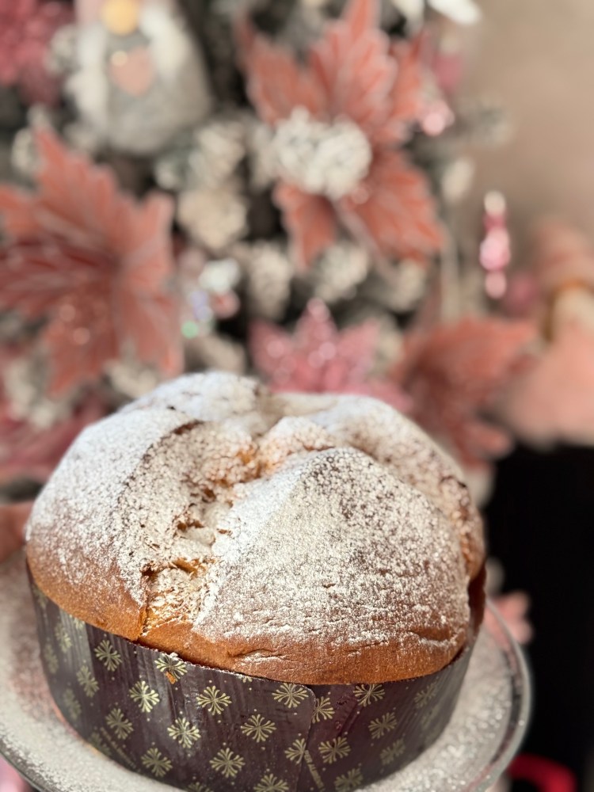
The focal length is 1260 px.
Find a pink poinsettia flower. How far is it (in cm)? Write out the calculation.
Position in the image: (321, 356)
Edges: (249, 339), (405, 397)
Size in pixels = sqrt((405 - 249)**2 + (397 - 339)**2) = 166 px
Actual size ~ 12.8 cm
Depth = focal length * actual size / size in pixels = 1260 * 12.8 / 166 = 97.2 cm
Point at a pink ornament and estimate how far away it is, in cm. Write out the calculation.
Position in the image: (495, 246)
Edges: (495, 192), (496, 299)
Size in pixels = sqrt((496 - 495)**2 + (299 - 192)**2) = 107 px
Actual size ~ 9.8 cm
Depth = focal length * actual size / size in pixels = 1260 * 9.8 / 107 = 115.4 cm
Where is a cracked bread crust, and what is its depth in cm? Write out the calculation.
Position in the image: (264, 532)
Edges: (39, 500), (480, 567)
Size in pixels = sqrt((480 - 39)**2 + (567 - 500)**2) = 446 px
Actual size ~ 23.4 cm
Depth = focal length * actual size / size in pixels = 1260 * 23.4 / 446 = 66.1 cm
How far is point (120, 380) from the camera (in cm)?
97.1
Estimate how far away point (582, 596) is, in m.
1.26
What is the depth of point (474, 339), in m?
1.03
